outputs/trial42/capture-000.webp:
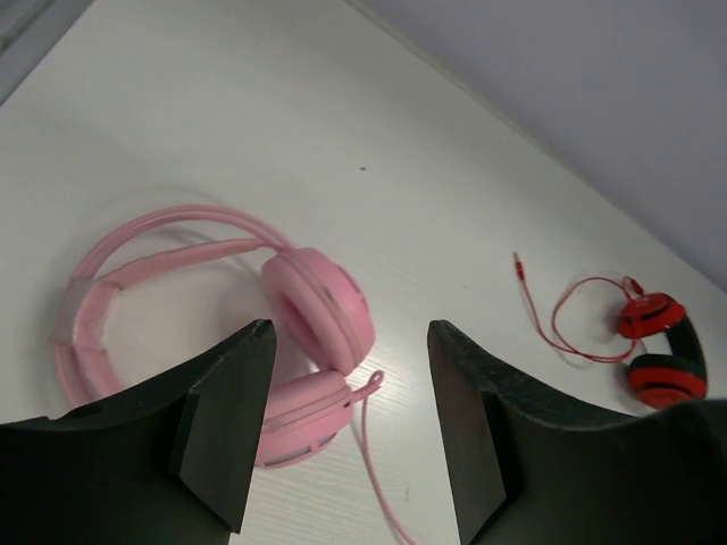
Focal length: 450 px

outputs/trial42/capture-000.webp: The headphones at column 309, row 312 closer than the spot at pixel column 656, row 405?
yes
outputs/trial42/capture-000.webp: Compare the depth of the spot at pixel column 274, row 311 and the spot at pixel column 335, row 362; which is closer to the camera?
the spot at pixel column 335, row 362
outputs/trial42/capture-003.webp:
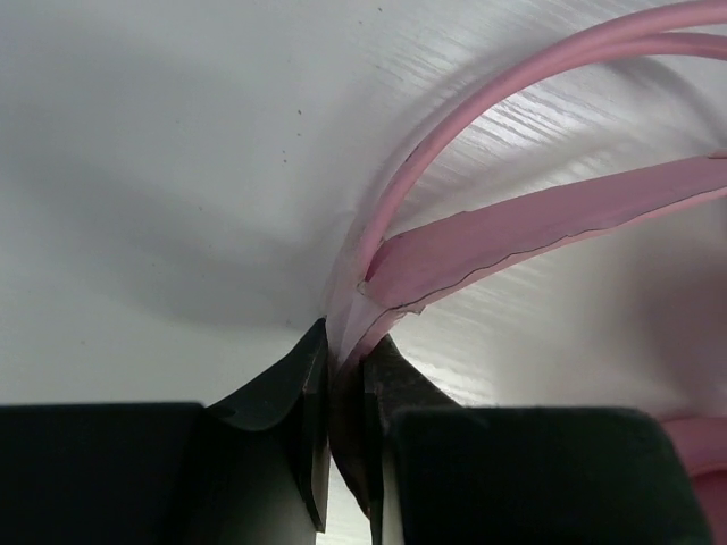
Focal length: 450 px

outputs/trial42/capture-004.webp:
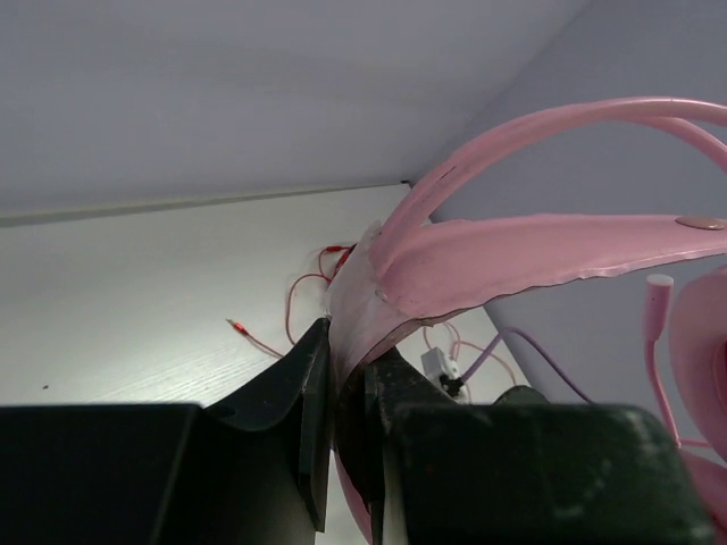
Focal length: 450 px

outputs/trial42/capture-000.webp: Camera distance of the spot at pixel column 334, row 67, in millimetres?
about 505 mm
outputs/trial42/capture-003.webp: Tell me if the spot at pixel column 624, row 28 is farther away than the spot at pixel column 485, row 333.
no
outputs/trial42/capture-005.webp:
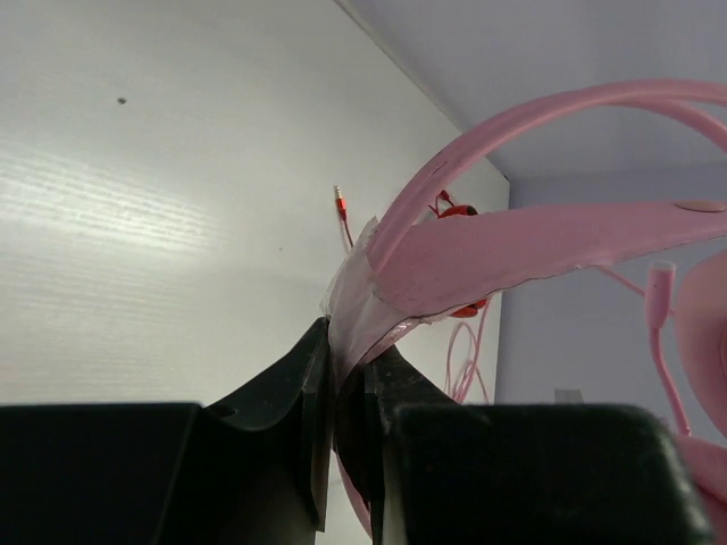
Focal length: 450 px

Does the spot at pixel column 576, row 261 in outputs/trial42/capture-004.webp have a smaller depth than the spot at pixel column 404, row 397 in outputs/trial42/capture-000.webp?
yes
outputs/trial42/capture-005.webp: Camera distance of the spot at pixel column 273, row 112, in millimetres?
about 407 mm
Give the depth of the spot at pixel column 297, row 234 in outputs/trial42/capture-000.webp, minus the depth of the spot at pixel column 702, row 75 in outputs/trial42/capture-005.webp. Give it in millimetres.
-140 mm
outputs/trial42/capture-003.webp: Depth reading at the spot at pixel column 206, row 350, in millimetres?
about 152 mm
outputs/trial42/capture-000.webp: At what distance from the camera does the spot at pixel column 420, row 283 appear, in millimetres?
about 483 mm
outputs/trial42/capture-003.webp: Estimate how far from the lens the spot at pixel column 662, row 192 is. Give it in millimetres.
about 144 mm
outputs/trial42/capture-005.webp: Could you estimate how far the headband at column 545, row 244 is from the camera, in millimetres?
about 128 mm
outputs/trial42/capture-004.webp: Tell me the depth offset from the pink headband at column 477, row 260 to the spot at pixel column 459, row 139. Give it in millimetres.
about 871 mm
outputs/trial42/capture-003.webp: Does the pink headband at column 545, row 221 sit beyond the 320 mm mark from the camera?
no
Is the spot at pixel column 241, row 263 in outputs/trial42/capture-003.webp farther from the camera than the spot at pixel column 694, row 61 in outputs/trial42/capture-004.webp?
no
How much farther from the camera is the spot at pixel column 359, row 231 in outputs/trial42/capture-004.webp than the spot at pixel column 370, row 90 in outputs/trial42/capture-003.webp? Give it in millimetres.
777 mm
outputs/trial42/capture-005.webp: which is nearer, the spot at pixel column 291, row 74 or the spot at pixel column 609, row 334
the spot at pixel column 291, row 74
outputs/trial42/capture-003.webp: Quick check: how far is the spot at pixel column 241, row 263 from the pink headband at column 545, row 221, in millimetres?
about 97 mm
